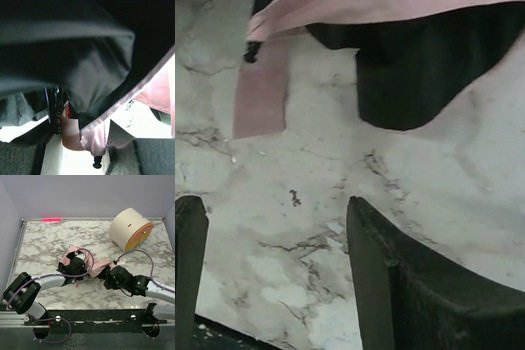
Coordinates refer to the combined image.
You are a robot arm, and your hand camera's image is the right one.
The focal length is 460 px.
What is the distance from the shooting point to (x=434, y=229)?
235mm

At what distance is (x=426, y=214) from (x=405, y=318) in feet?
0.530

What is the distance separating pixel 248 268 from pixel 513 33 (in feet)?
0.596

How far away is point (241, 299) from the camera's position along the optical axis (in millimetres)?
267

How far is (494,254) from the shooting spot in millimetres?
232

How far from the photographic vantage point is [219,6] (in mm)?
228

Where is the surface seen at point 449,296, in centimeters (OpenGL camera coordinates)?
(1.5, -1.8, -7.3)

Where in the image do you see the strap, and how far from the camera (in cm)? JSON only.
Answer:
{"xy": [261, 100], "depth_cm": 23.6}

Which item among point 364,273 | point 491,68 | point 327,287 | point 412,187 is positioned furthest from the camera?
point 327,287

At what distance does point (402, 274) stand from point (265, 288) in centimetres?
19.2

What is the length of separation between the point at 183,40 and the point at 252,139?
2.61 inches

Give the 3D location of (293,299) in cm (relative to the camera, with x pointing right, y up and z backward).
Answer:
(-3.3, -7.1, -26.1)

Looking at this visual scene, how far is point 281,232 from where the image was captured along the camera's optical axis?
0.826ft

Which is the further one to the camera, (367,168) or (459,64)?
(367,168)

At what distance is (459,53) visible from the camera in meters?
0.192

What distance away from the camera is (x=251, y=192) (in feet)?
0.818

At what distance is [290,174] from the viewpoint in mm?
243

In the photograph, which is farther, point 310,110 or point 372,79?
point 310,110
